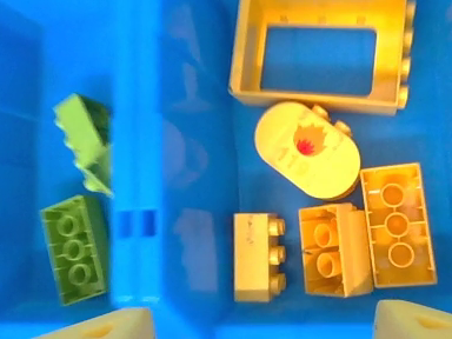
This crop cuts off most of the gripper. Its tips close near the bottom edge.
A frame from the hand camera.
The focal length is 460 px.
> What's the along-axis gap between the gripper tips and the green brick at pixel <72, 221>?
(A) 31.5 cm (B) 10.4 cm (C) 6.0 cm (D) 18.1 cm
D
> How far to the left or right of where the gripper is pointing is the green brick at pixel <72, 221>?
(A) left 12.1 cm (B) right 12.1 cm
A
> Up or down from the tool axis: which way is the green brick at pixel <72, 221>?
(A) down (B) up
A
